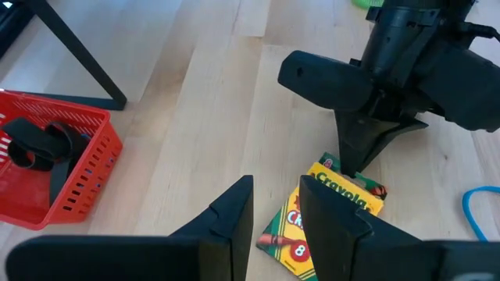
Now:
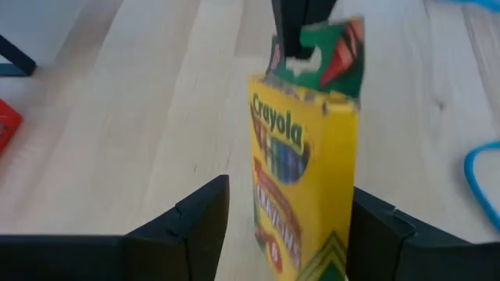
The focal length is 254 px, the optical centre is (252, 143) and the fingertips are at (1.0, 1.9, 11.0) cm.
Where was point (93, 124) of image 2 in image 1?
[184, 155]
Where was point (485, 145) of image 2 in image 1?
[477, 188]
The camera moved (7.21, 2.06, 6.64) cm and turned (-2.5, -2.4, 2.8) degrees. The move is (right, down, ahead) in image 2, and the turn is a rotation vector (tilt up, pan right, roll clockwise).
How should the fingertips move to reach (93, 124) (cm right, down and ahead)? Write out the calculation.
In image 1: (184, 155)
Lens distortion: small
Corrected for the turn = (184, 155) rotated by (2.5, 2.4, -2.8) degrees = (196, 147)
Shift in x = 196 − 93 = 103 px
Pixels from centre = 196 − 252 = -56 px
Depth = (focal length × move right − pixels from centre × move ahead) ÷ shift = (254 × 7.21 − (-56) × 6.64) ÷ 103 = (1831.34 − (-371.84)) ÷ 103 = 2203.18 ÷ 103 = 21.4 cm
Right of the camera ≈ -13.6 cm
Down from the camera ≈ -1.6 cm
Offset = (right, down, depth) − fingertips = (-13.6, -1.6, 21.4) − (1.0, 1.9, 11.0) = (-14.6, -3.5, 10.4) cm
Between the fingers? no
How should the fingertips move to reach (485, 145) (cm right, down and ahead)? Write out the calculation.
In image 1: (477, 188)
Lens distortion: small
Corrected for the turn = (477, 188) rotated by (2.5, 2.4, -2.8) degrees = (497, 167)
Shift in y = 167 − 145 = 22 px
Pixels from centre = 167 − 143 = 24 px
Depth = (focal length × move down − pixels from centre × move ahead) ÷ shift = (254 × 2.06 − 24 × 6.64) ÷ 22 = (523.24 − 159.36) ÷ 22 = 363.88 ÷ 22 = 16.5 cm
Right of the camera ≈ 15.4 cm
Down from the camera ≈ 0.2 cm
Offset = (right, down, depth) − fingertips = (15.4, 0.2, 16.5) − (1.0, 1.9, 11.0) = (14.4, -1.7, 5.5) cm
Between the fingers? no
